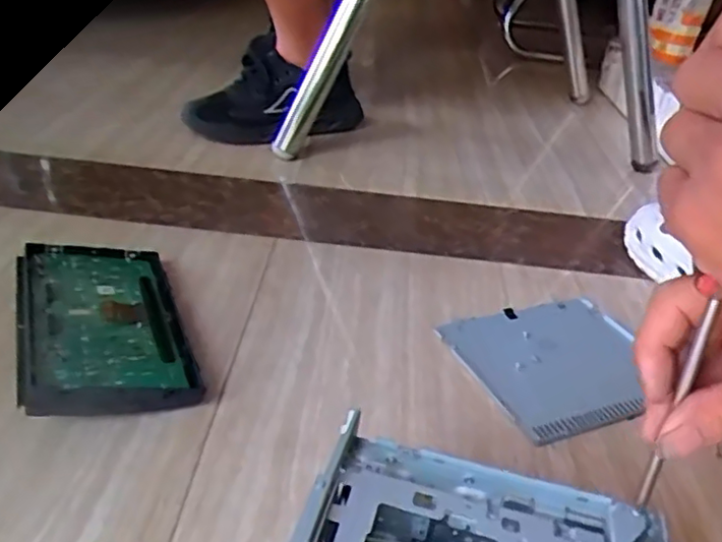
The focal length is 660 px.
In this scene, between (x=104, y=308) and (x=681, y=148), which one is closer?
(x=681, y=148)

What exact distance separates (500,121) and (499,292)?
55.0 cm

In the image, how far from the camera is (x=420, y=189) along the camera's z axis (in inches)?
33.01

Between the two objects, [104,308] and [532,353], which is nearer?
[104,308]

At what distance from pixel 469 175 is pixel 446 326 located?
36.2 centimetres

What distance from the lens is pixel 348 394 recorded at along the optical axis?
51.6 cm

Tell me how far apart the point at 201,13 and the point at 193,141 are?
46.6 centimetres

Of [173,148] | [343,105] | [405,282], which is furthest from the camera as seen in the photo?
[343,105]

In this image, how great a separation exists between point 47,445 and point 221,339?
157 mm

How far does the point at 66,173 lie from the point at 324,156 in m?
0.321

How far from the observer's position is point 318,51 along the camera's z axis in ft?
2.649

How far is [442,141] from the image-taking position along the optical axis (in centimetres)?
99.0

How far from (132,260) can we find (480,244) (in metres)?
0.377

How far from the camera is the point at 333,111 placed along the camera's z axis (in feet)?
2.961

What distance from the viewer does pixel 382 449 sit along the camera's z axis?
0.341 m

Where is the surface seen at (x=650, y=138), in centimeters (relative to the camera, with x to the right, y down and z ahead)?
(41.0, -18.8, 94.4)

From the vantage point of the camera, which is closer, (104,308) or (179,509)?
(179,509)

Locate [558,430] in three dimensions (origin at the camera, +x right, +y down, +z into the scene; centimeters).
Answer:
(15.2, 12.2, 50.8)

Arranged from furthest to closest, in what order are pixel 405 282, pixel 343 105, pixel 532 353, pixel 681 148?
pixel 343 105, pixel 405 282, pixel 532 353, pixel 681 148

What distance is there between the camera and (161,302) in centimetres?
55.3

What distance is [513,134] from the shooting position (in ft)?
3.656

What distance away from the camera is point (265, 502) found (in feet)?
1.380

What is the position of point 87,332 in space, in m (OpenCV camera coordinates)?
(-0.203, 0.045, 0.487)
